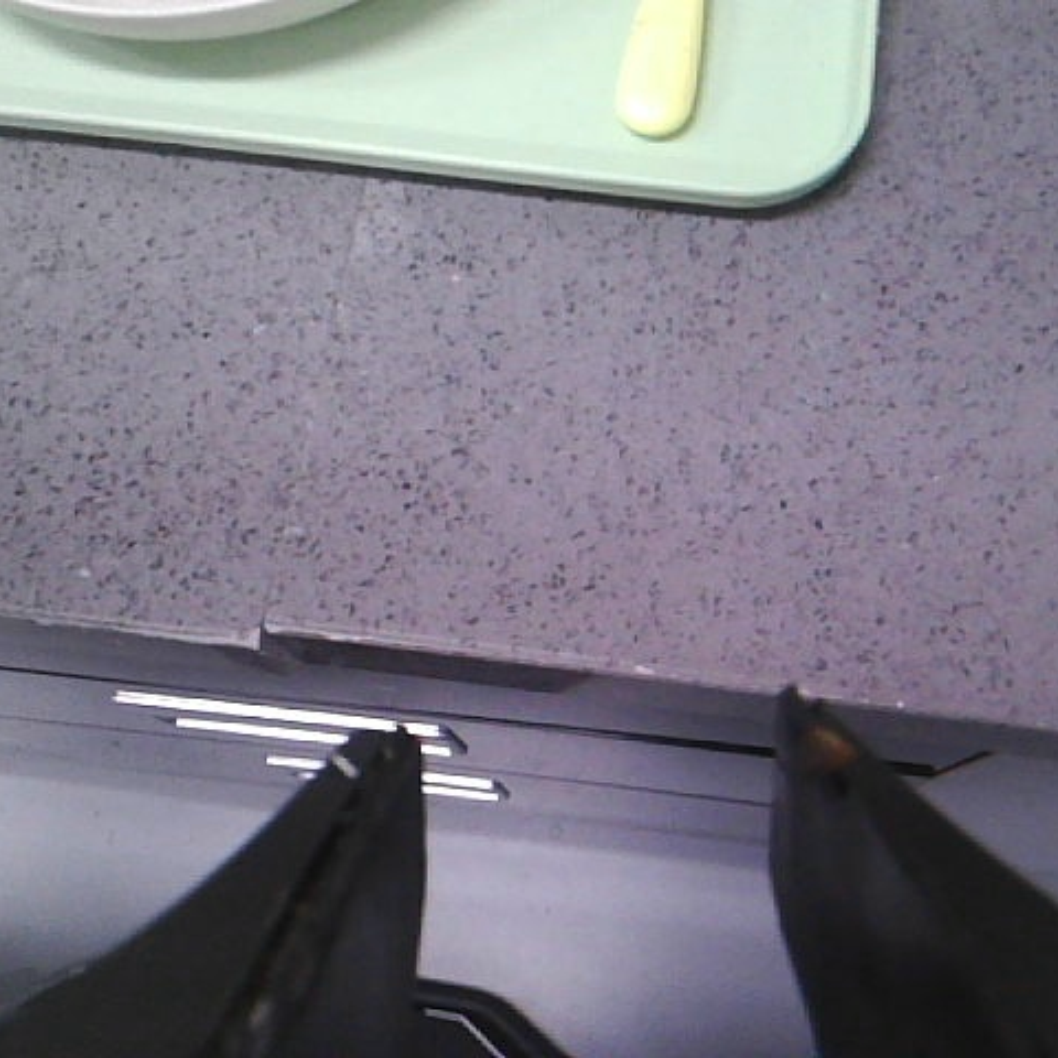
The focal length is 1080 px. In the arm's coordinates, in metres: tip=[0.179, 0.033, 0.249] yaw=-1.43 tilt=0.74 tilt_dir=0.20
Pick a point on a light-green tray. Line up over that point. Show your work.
Light-green tray: pixel (481, 89)
Spot straight below the gripper: (655, 926)
Gap right in the picture ≈ -0.035 m
Gap up in the picture ≈ 0.222 m
Picture right, in the arm's axes = (cos(yaw), sin(yaw)) = (cos(-1.43), sin(-1.43)) = (0.140, -0.990)
Picture up, in the arm's axes = (-sin(yaw), cos(yaw)) = (0.990, 0.140)
Move = gap right · picture right + gap up · picture up = -0.035 · (0.140, -0.990) + 0.222 · (0.990, 0.140) = (0.215, 0.066) m
New position = tip + move = (0.179, 0.033) + (0.215, 0.066) = (0.394, 0.099) m
Distance to move = √(0.215² + 0.066²) = 0.225 m
Already lined up (within 0.02 m)? 0.225 ≥ 0.02, so no
